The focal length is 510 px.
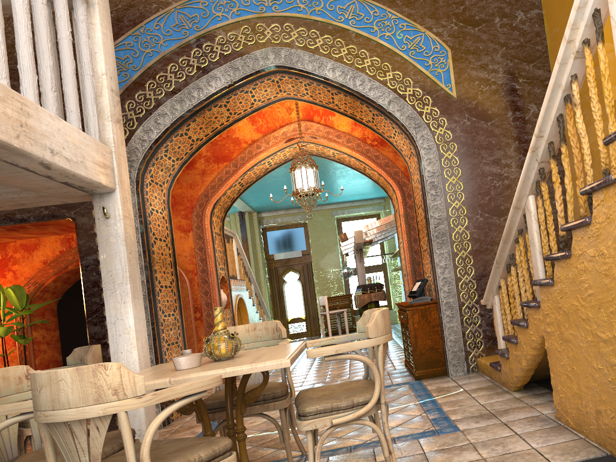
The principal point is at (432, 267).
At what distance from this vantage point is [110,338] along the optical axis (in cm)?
434

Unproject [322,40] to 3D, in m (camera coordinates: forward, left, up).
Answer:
(6.85, 1.52, 3.04)

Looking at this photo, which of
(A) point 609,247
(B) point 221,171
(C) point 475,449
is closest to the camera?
(A) point 609,247

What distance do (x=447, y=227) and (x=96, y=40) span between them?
4239 mm

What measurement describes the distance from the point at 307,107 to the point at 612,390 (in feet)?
27.0

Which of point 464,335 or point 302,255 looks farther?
point 302,255

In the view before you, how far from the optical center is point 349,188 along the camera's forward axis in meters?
15.5

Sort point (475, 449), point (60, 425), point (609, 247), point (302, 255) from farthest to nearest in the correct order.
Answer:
point (302, 255)
point (475, 449)
point (609, 247)
point (60, 425)

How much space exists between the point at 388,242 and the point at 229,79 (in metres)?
11.5

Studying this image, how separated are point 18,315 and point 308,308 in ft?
30.9

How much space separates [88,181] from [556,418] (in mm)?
4241

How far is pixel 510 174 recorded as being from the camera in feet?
23.5

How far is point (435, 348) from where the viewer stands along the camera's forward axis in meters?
6.99

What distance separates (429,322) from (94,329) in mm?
4162

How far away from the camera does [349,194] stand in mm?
16433

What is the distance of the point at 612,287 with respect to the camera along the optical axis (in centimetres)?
310

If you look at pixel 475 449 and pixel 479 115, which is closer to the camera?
pixel 475 449

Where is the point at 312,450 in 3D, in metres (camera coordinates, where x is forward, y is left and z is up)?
(3.09, 0.70, -1.10)

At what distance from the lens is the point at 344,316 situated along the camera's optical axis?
39.0ft

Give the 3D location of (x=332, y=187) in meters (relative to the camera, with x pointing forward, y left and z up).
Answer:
(14.95, 2.93, 2.34)

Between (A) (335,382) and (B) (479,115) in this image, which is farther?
(A) (335,382)

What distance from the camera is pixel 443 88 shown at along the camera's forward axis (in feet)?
23.2

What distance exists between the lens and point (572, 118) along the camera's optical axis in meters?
3.56
